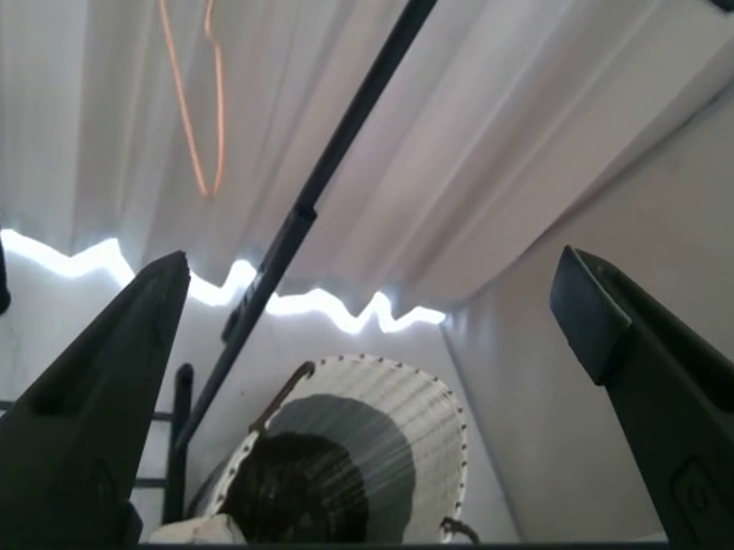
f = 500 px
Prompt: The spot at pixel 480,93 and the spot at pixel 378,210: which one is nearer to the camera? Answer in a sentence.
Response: In this photo, of the spot at pixel 480,93 and the spot at pixel 378,210, the one closer to the camera is the spot at pixel 480,93.

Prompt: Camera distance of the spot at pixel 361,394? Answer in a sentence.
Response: The spot at pixel 361,394 lies at roughly 89.0 centimetres from the camera.

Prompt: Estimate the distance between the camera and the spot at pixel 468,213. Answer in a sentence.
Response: Along the camera's viewing axis, the spot at pixel 468,213 is 126.7 centimetres out.

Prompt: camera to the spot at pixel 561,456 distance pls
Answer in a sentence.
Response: From the lens, the spot at pixel 561,456 is about 123.4 centimetres away.

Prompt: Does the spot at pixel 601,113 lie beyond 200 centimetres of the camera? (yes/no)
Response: no

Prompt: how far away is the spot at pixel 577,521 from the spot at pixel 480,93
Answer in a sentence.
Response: As the crow flies, the spot at pixel 480,93 to the spot at pixel 577,521 is 98.6 centimetres.

